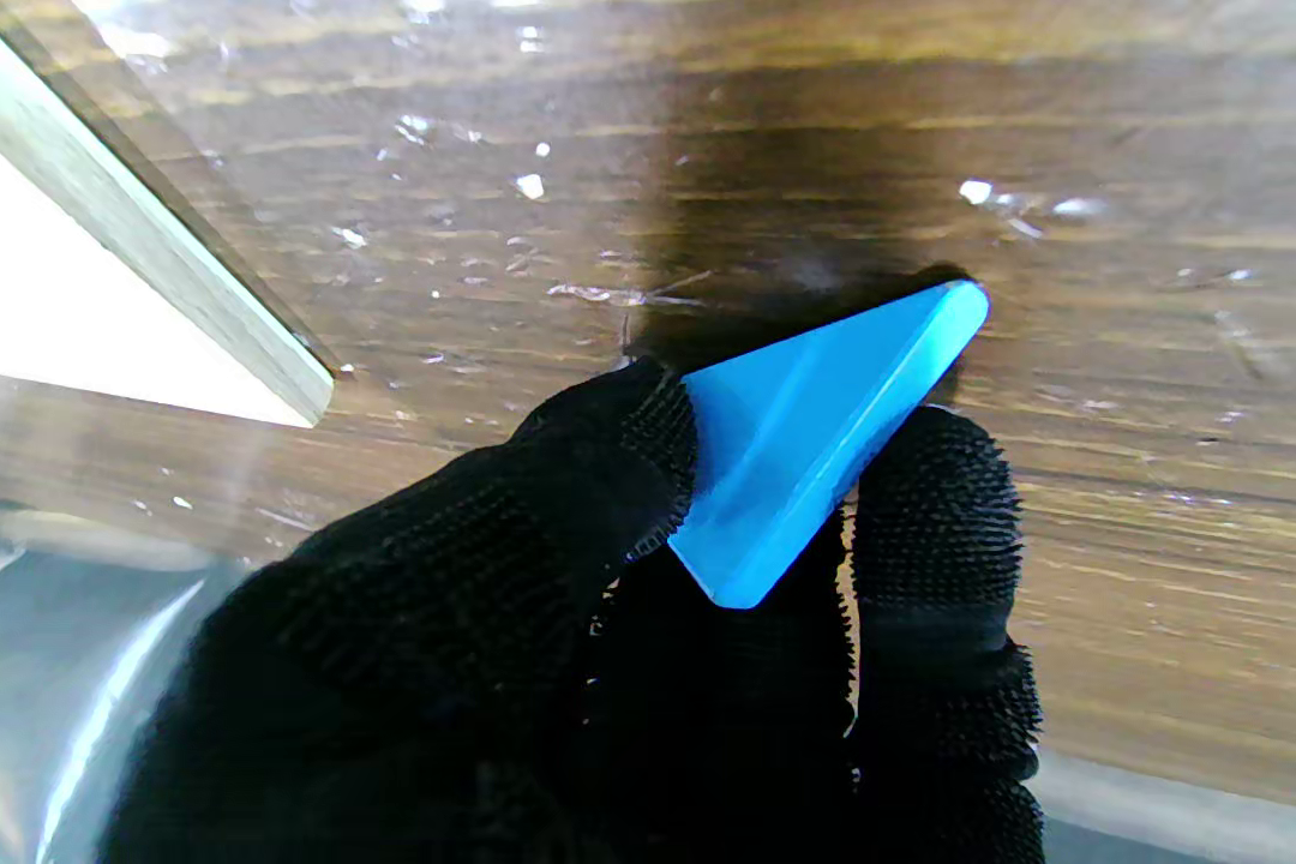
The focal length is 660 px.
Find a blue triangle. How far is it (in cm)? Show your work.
Pixel: (805, 403)
Endpoints: (738, 357), (867, 461)
Apparent size = √((867 - 738)² + (461 - 357)²) = 166 px
True size ≈ 2.3 cm
Distance from the camera = focal length · true size / apparent size = 660 · 2.3 / 166 = 9.1 cm
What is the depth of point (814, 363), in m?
0.085
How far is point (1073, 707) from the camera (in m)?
0.219
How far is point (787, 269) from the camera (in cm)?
7.4
